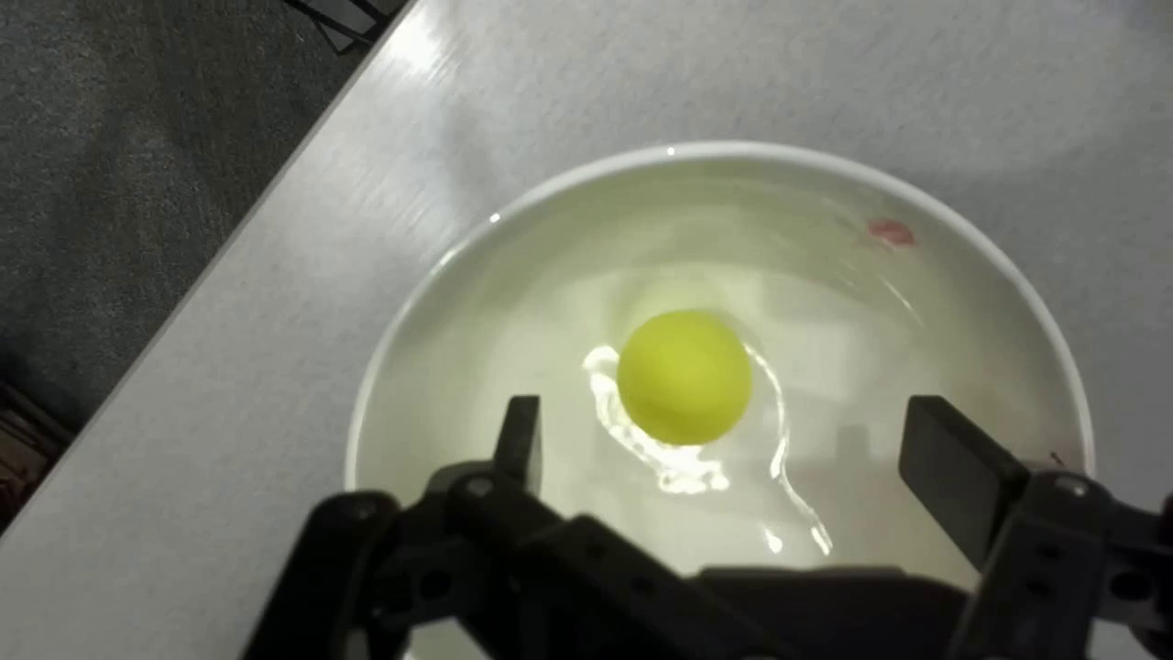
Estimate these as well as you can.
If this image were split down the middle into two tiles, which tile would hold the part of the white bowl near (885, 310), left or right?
right
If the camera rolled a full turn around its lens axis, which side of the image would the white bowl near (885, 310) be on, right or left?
right
